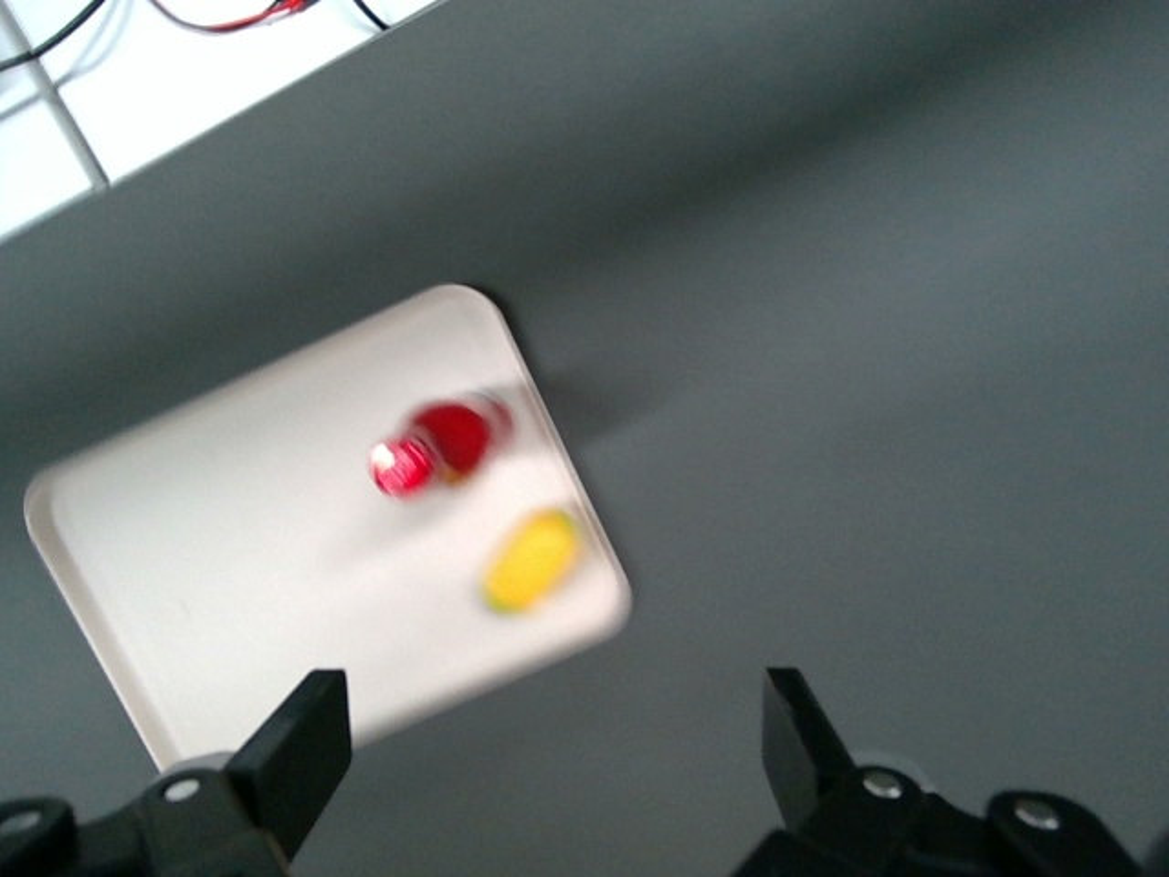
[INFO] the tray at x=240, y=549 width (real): 39.1 cm
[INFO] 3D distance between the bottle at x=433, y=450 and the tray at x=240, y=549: 19.2 cm
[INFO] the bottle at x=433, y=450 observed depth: 44.8 cm
